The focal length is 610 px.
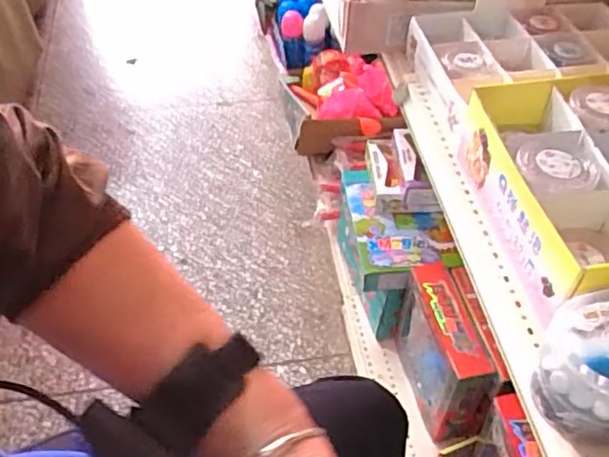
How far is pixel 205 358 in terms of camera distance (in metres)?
0.328

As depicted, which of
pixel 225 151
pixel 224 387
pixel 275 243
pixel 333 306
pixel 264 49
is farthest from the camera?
pixel 264 49

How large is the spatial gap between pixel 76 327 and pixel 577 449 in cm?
38.0

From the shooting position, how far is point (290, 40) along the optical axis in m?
1.501

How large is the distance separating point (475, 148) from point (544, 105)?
0.286ft

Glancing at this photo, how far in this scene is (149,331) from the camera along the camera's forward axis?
0.330 metres

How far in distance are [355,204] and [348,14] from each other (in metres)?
0.325

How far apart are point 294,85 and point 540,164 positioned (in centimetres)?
101.6

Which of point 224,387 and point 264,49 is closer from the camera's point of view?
point 224,387

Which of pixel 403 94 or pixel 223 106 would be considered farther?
pixel 223 106

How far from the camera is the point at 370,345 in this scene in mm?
1026

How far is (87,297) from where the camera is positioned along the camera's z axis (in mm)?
328

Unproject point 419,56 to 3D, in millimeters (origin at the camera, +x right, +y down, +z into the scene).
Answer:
(143, -213, 764)

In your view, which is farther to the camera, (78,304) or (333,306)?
(333,306)

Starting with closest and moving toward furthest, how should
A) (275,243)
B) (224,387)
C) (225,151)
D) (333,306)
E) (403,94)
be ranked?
(224,387) < (403,94) < (333,306) < (275,243) < (225,151)

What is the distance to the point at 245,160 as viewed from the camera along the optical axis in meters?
1.585

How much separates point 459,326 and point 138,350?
0.590 meters

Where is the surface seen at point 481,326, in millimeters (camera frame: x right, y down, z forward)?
(245, 135, 826)

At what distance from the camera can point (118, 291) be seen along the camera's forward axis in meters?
0.330

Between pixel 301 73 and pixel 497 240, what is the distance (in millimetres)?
999

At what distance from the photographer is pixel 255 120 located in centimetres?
170.8

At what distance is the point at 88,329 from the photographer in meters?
0.330

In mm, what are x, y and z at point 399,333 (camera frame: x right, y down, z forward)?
(158, 173, 993)
